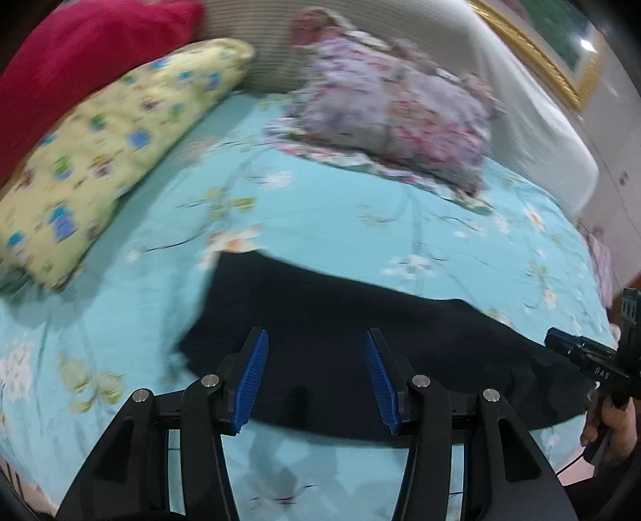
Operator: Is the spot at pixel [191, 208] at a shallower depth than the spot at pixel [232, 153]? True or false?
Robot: True.
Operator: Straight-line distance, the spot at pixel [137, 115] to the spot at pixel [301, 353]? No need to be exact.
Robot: 34cm.
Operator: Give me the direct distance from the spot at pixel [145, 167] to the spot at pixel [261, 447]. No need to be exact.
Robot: 34cm.
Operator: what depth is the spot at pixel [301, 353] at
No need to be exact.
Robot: 20cm.
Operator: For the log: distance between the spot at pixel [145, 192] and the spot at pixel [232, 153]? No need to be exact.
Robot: 14cm.
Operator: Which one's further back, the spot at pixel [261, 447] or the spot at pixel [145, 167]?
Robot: The spot at pixel [145, 167].
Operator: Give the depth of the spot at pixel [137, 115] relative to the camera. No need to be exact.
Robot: 21cm.
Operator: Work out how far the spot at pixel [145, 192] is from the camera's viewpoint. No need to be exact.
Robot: 27cm.
